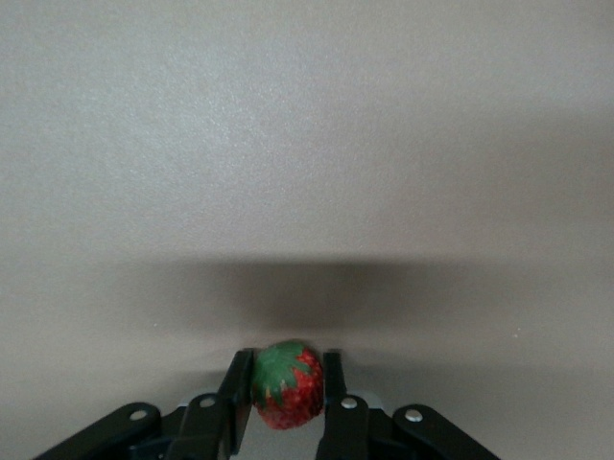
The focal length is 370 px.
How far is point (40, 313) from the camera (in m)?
0.148
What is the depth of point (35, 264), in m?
0.146
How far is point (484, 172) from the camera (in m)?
0.159
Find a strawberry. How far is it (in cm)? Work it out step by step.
Pixel: (287, 384)
Edges: (287, 341), (287, 428)
Span in the image = 428 - 341 = 87 px
True span ≈ 3.2 cm
Depth = focal length · true span / span in the image = 370 · 3.2 / 87 = 13.6 cm
